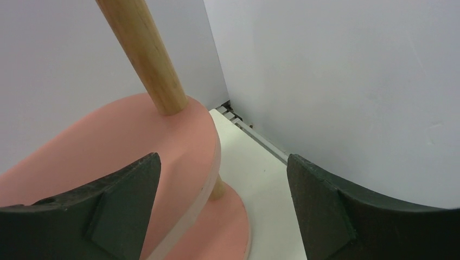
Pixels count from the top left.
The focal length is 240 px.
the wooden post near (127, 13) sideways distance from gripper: left 6.1 centimeters
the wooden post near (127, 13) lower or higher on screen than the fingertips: higher
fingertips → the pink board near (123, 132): 10.5 centimeters
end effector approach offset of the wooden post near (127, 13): 7.0 centimeters
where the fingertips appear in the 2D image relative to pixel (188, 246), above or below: above
